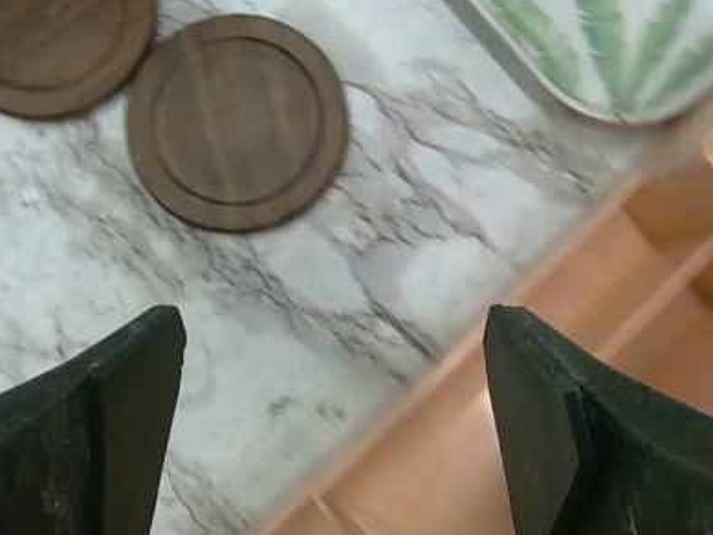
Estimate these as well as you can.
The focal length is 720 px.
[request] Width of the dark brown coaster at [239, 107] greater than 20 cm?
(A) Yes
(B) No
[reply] (B) No
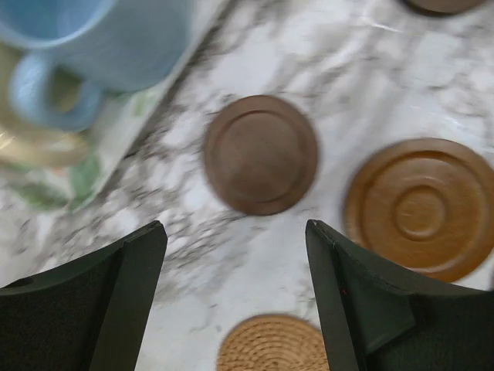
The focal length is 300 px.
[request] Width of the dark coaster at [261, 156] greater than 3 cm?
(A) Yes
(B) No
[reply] (A) Yes
